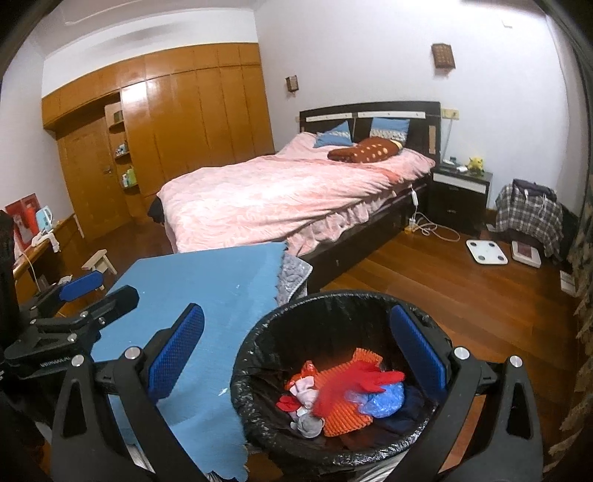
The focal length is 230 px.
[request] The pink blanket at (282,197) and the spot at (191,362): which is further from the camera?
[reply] That would be the pink blanket at (282,197).
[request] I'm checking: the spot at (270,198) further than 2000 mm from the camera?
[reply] No.
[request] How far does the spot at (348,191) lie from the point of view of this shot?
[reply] That's 1142 mm.
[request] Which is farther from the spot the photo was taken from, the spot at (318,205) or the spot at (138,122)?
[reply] It's the spot at (138,122).
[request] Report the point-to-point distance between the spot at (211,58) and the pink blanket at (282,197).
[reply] About 3154 mm, straight-line.
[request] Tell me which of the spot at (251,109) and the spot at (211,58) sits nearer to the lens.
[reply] It looks like the spot at (211,58) is nearer.
